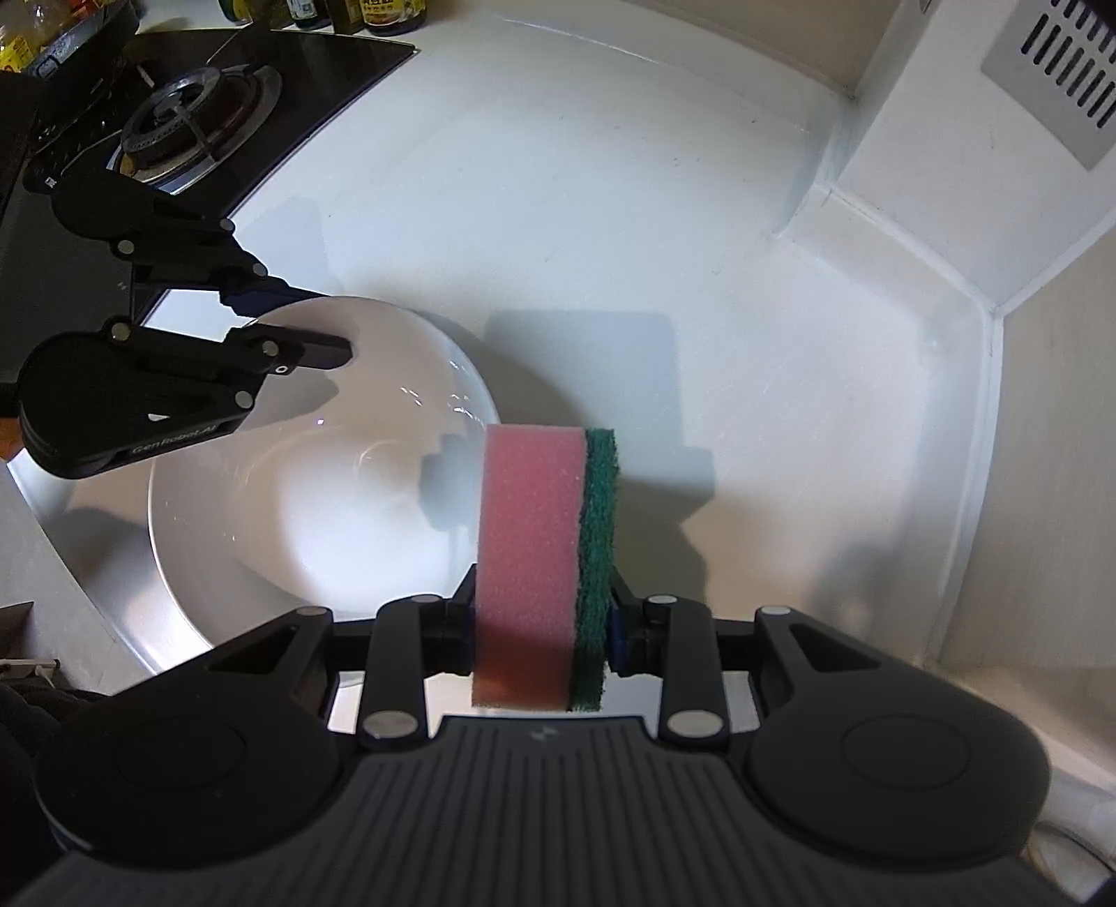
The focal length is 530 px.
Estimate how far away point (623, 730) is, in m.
0.06
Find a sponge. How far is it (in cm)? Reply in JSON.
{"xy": [548, 495], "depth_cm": 10.7}
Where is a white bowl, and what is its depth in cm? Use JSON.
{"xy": [342, 499], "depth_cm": 23.2}
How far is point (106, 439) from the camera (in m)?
0.10
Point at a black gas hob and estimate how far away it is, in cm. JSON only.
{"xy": [269, 118], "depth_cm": 33.6}
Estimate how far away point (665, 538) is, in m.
0.24
